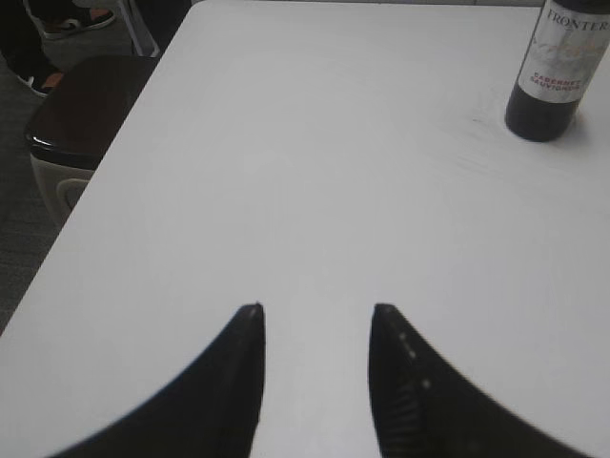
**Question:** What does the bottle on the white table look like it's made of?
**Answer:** Dark glass

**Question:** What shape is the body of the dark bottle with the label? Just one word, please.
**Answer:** Cylindrical

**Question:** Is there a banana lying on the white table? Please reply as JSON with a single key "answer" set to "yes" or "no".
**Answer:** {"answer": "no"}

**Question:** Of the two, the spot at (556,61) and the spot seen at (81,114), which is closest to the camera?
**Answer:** The spot at (556,61)

